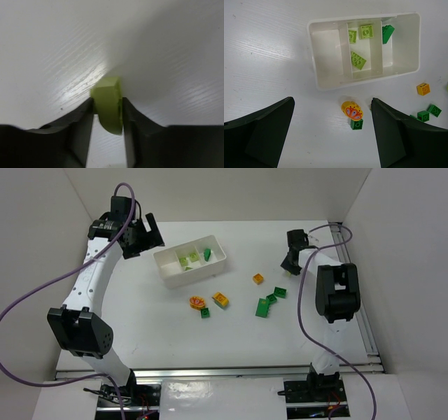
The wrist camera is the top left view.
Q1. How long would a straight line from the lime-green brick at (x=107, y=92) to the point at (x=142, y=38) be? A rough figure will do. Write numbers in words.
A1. six centimetres

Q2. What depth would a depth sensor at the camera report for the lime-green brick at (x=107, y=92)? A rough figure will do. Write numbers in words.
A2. twelve centimetres

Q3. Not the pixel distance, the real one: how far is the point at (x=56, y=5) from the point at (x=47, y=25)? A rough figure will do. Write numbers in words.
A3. two centimetres

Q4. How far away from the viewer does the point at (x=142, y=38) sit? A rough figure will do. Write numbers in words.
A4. thirteen centimetres

